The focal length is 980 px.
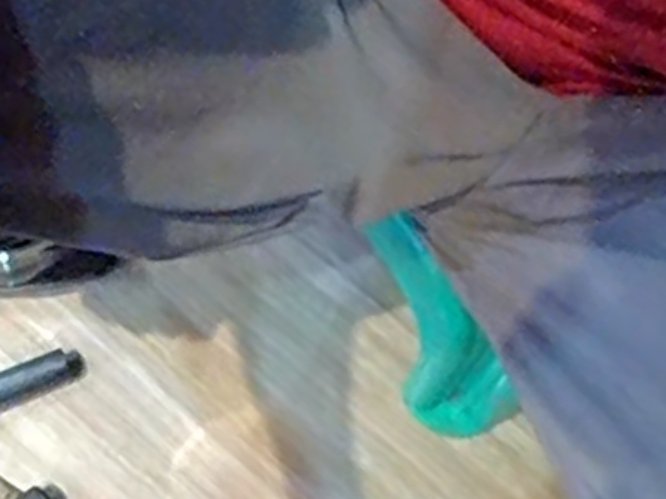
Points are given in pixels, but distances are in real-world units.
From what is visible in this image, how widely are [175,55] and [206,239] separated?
4.00 inches

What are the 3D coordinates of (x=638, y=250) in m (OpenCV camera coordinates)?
(0.134, 0.001, 0.449)

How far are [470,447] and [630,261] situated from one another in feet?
1.256

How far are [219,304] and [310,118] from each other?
36.1 cm

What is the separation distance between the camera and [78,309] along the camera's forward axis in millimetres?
817

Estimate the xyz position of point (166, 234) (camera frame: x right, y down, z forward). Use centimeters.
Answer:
(-8.2, -0.7, 47.5)

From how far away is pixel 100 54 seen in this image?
41.9cm

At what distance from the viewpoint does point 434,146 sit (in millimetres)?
467

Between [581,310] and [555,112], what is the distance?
8.9 centimetres

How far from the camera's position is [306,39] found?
476mm

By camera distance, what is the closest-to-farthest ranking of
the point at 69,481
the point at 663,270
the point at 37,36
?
the point at 37,36 → the point at 663,270 → the point at 69,481

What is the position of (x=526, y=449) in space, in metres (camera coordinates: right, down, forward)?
(0.152, 0.159, 0.795)

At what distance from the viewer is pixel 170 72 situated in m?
0.444

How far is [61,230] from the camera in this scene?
43.4 cm

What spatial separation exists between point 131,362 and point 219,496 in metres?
0.132

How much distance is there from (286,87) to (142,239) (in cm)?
10.2

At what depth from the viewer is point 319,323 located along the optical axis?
2.696 feet

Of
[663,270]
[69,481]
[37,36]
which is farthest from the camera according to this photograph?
[69,481]

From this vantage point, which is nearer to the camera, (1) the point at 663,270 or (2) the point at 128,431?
(1) the point at 663,270

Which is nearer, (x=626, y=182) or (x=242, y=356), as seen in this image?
(x=626, y=182)

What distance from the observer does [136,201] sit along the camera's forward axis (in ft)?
1.486

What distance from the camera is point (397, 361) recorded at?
82.1 cm

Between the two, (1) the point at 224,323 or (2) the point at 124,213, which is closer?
(2) the point at 124,213
